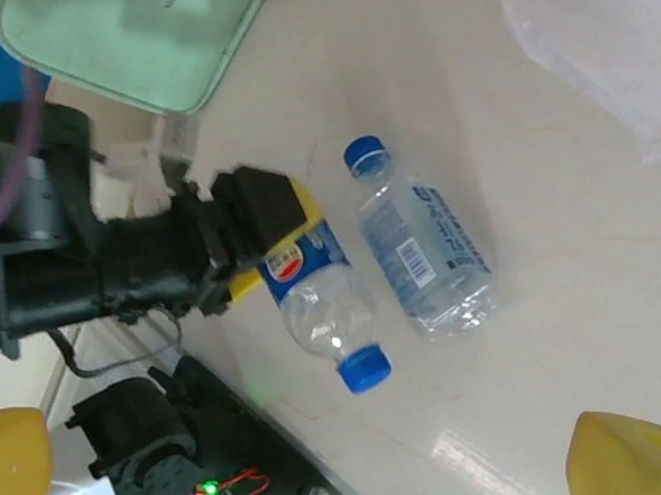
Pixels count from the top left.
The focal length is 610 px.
Operator: Does the camera see the point at x=482, y=161 from a shorter distance than the point at x=633, y=275?
Robot: no
Operator: Does the camera see the point at x=85, y=335 from a shorter distance than the point at x=430, y=341?
Robot: no
Operator: Measure the straight-line distance from the point at x=633, y=275 to the point at x=592, y=125. I need it in mm.
Robot: 100
Operator: Range to the point at x=592, y=125 in mm?
Robot: 399
